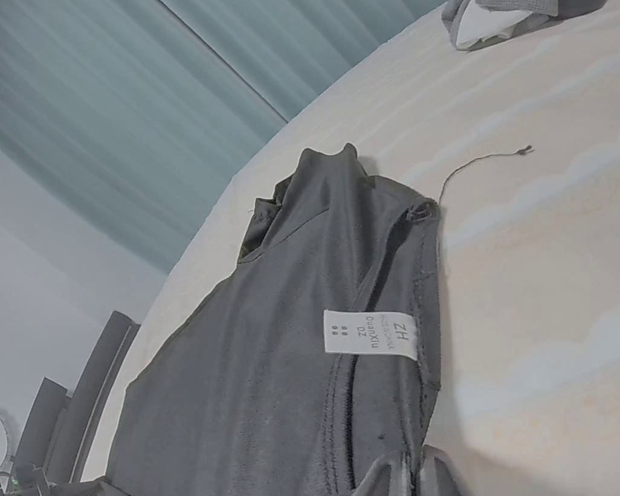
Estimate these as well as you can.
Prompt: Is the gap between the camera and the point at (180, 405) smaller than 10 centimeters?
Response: Nope

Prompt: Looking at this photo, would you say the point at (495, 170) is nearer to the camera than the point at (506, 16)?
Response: Yep

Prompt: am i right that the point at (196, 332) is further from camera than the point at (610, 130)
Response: Yep

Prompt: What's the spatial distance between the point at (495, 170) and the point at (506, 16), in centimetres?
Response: 21.8 centimeters

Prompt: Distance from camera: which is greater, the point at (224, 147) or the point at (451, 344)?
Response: The point at (224, 147)

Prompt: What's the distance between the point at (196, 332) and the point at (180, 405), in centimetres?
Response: 9.0 centimeters

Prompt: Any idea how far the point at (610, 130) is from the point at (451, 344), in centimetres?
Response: 12.3 centimeters

